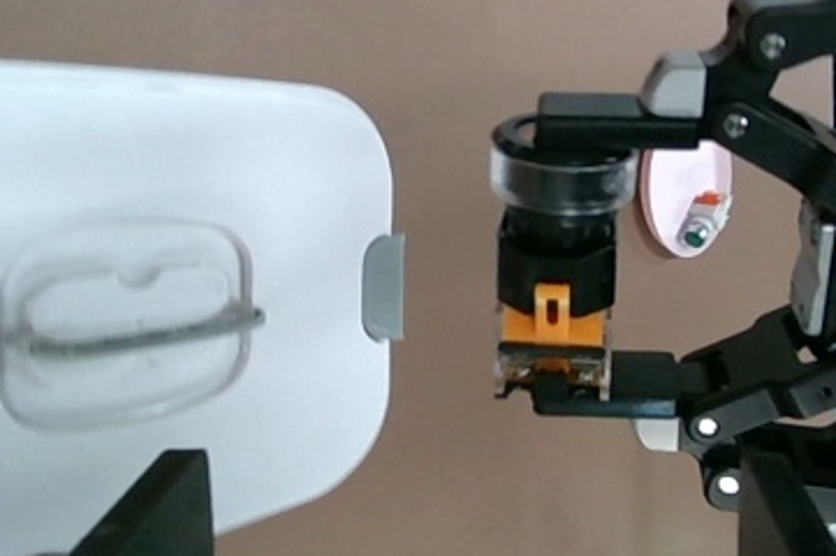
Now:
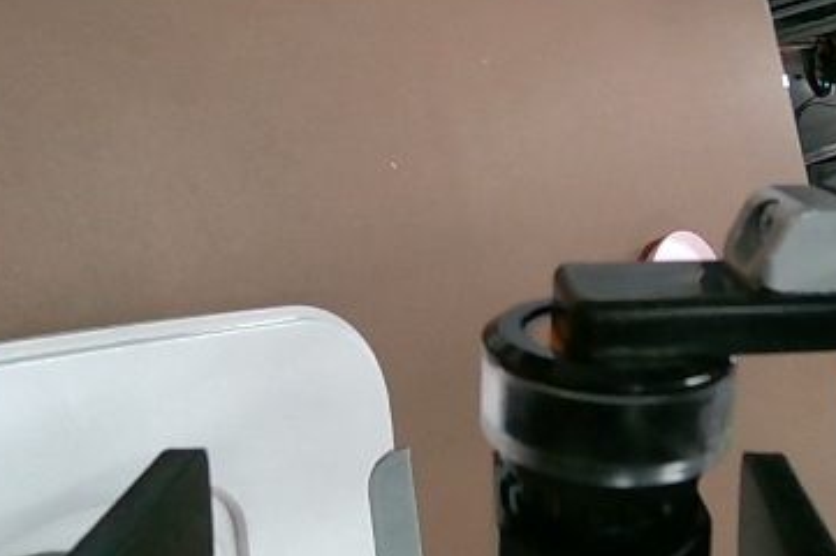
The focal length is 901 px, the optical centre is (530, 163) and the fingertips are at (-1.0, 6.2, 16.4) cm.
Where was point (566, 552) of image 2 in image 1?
[530, 249]
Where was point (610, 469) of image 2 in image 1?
[555, 205]
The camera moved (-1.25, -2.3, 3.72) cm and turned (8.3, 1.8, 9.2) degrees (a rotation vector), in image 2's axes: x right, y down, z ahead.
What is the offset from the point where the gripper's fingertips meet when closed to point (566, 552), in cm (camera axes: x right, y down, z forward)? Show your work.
In image 1: (530, 249)
Lens distortion: small
Without the rotation = (530, 249) rotated by (-8.3, -1.8, -9.2) degrees = (526, 384)
Shift in y = 384 - 552 = -168 px
Pixels from centre = 384 - 163 = 221 px
Depth = (focal length * move down - pixels from centre * move ahead) / shift = (901 * (-2.3) - 221 * 3.72) / (-168) = (-2072.3 - 822.12) / (-168) = -2894.42 / (-168) = 17.2 cm
Right of the camera = (x - centre x) * depth / focal length = (566 - 530) * 17.2 / 901 = 0.7 cm
Down from the camera = (y - centre y) * depth / focal length = (552 - 163) * 17.2 / 901 = 7.4 cm
Offset = (right, down, depth) - fingertips = (0.7, 7.4, 17.2) - (-1.0, 6.2, 16.4) = (1.7, 1.2, 0.8) cm
Is that point where the fingertips would close? maybe
